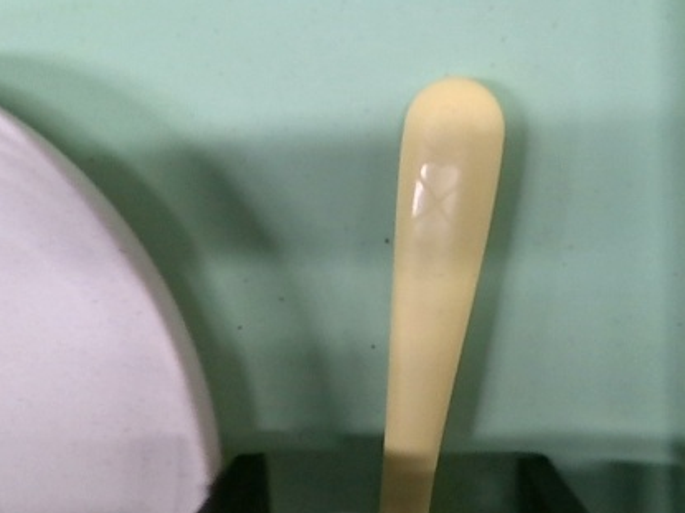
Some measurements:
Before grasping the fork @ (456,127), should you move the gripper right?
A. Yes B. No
A
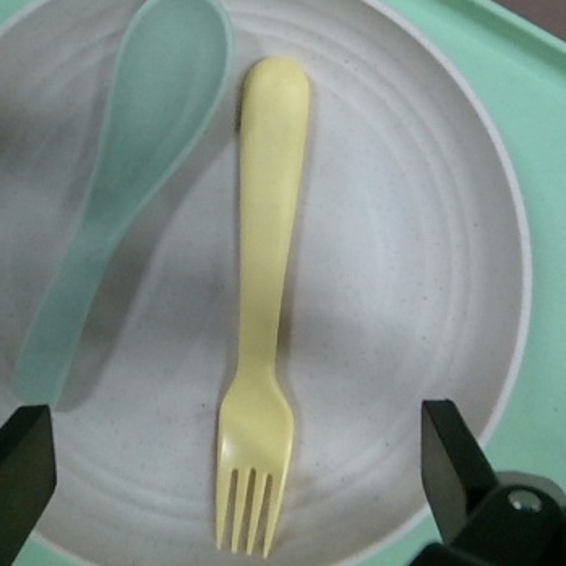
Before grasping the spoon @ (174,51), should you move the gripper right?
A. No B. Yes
A
